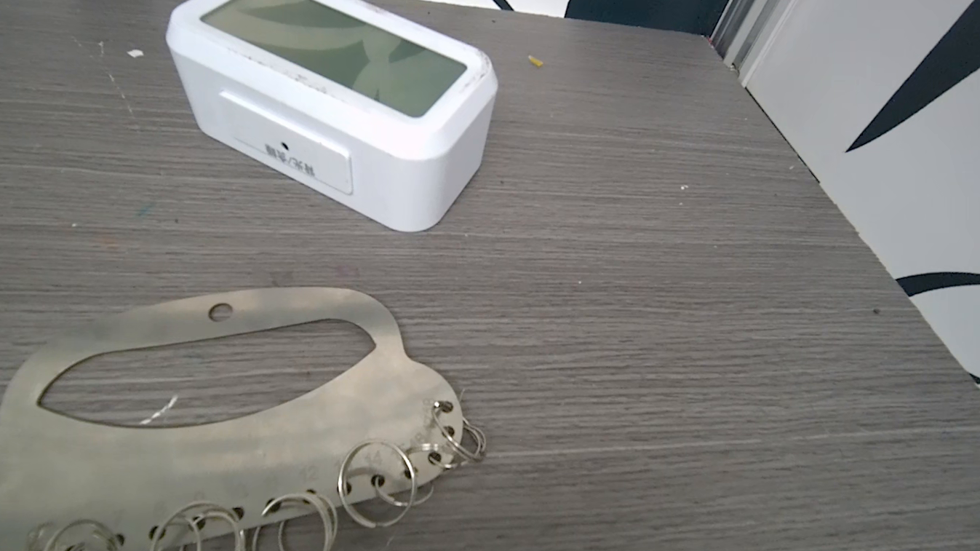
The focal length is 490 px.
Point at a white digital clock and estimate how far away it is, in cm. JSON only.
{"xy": [321, 84], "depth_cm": 19.4}
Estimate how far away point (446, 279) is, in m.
0.206
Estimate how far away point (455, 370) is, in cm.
18.2
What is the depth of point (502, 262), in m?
0.217
